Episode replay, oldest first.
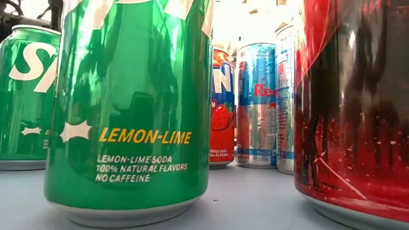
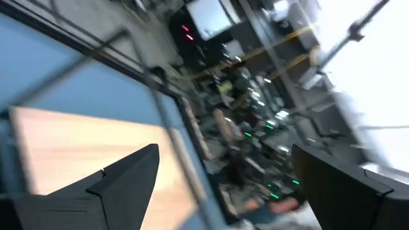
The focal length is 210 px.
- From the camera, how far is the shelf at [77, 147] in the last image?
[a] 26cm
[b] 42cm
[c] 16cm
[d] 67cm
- a
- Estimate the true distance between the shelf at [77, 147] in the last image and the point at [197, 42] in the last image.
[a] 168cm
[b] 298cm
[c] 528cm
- b
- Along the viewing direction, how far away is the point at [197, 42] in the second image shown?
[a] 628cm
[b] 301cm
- b
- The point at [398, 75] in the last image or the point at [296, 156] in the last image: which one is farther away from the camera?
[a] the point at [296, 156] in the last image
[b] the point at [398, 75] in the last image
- b
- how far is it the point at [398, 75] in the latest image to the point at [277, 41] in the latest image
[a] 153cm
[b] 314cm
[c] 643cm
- a
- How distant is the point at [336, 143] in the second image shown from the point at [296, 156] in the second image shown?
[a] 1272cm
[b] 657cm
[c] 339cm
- c
